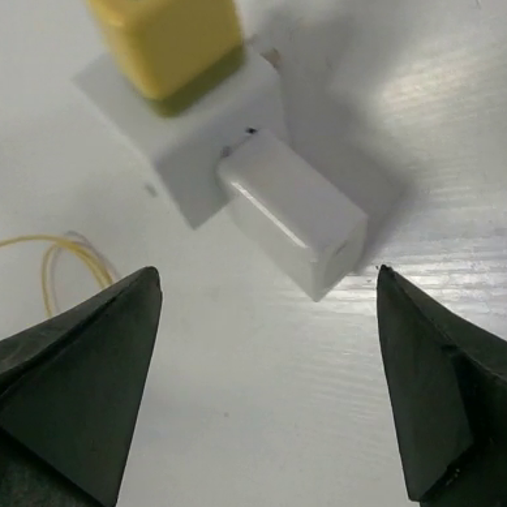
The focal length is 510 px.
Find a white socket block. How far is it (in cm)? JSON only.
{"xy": [179, 150], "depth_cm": 17.8}
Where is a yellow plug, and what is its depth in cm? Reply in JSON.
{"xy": [162, 4], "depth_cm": 14.1}
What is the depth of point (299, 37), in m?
0.224
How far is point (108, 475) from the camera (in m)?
0.109
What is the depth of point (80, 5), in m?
0.311
